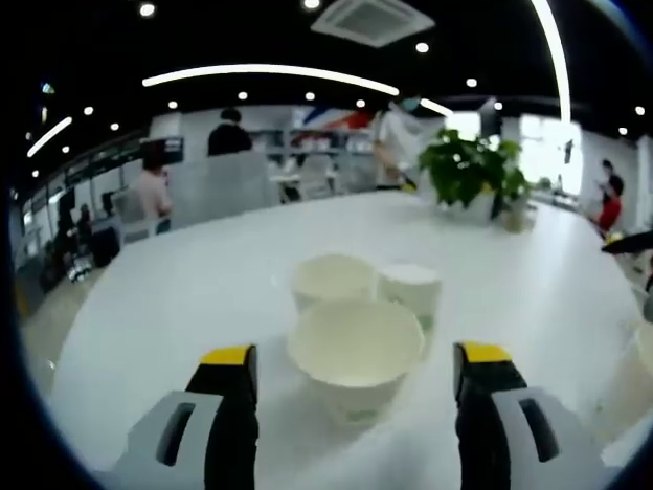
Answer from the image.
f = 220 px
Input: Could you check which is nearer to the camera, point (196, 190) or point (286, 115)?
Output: For point (196, 190) versus point (286, 115), closer to the camera is point (196, 190).
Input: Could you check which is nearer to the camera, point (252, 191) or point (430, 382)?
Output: For point (252, 191) versus point (430, 382), closer to the camera is point (430, 382).
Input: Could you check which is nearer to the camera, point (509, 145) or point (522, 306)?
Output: For point (509, 145) versus point (522, 306), closer to the camera is point (522, 306).
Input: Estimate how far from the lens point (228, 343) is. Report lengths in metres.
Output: From the viewpoint of this photo, point (228, 343) is 0.214 meters away.
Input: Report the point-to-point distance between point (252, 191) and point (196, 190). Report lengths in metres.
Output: distance from point (252, 191) to point (196, 190) is roughly 0.243 meters
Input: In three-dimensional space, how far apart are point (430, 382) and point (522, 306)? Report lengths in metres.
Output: The actual distance between point (430, 382) and point (522, 306) is close to 0.195 meters.
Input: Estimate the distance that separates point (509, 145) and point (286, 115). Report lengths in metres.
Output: Measured point to point, point (509, 145) and point (286, 115) are 5.129 meters apart.
